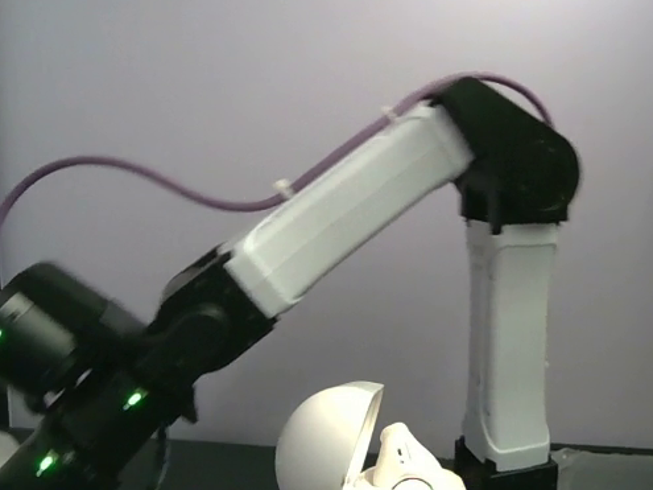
Does the camera see the surface at (0, 272) at a greater distance than the surface at (596, 329)? (Y/N) -> Y
the surface at (571, 258) vs the surface at (457, 103), which is further away -> The surface at (571, 258) is further away.
For this image, determine the depth of the surface at (87, 143). -> Estimated at 87cm.
